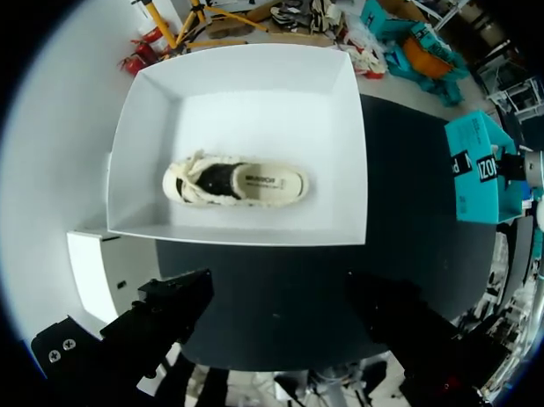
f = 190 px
Query: Calculate the distance from the spot at pixel x=338, y=276 to the spot at pixel x=407, y=135. Report lengths in centimeters. Number only.
Result: 36.6
Query: Calculate the distance from the spot at pixel x=163, y=116 to the spot at pixel x=155, y=107. Report lengths in centimeters. Number only.
Result: 3.6
Query: Calculate the distance from the spot at pixel x=404, y=235 to the spot at pixel x=224, y=278. Report lengths in centimeters. Number only.
Result: 40.1
Query: Tell me the distance from the viewpoint to the spot at pixel x=166, y=247. Report lengths in centimeters. Number only.
Result: 34.7
Query: distance from camera to the spot at pixel x=404, y=235, in centimeters? Number only.
Result: 33.6
Query: Give the depth of the spot at pixel x=155, y=107 relative to the camera. Report lengths in centimeters. Number only.
Result: 30.4
